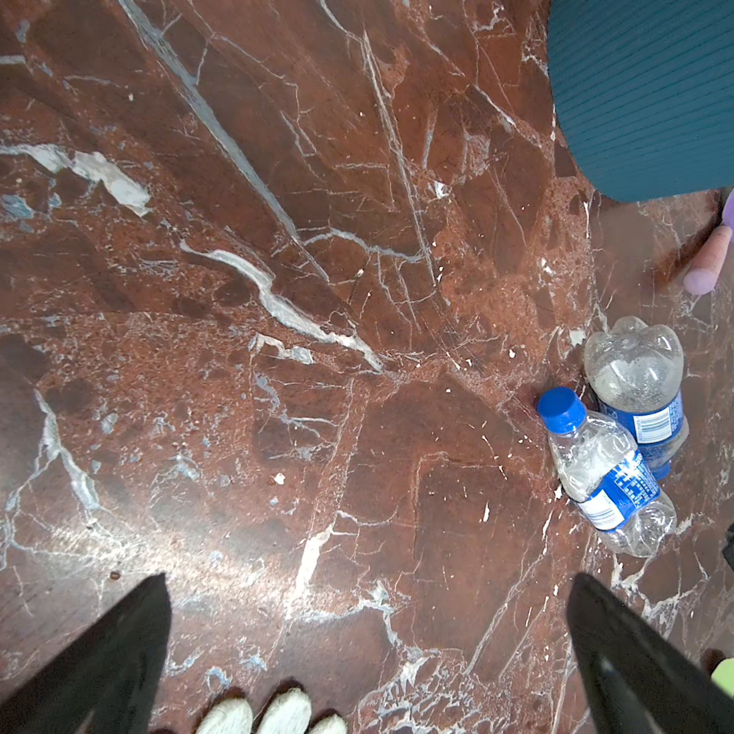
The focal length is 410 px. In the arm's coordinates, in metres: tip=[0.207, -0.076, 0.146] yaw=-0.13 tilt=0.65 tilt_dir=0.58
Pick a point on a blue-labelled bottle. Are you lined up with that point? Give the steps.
Blue-labelled bottle: pixel (608, 482)
Going straight down, the gripper lands at: (229, 455)
Gap right in the picture: about 0.277 m
Gap up in the picture: about -0.050 m
Picture right, in the arm's axes = (cos(yaw), sin(yaw)) = (cos(-0.13), sin(-0.13)) = (0.992, -0.130)
Picture up, in the arm's axes = (-sin(yaw), cos(yaw)) = (0.130, 0.992)
Move = gap right * picture right + gap up * picture up = 0.277 * (0.992, -0.130) + (-0.050) * (0.130, 0.992) = (0.268, -0.086) m
New position = tip + move = (0.207, -0.076) + (0.268, -0.086) = (0.475, -0.162) m
Distance to move = sqrt(0.268^2 + (-0.086)^2) = 0.281 m
Lined up (within 0.02 m)? 0.281 >= 0.02, so no
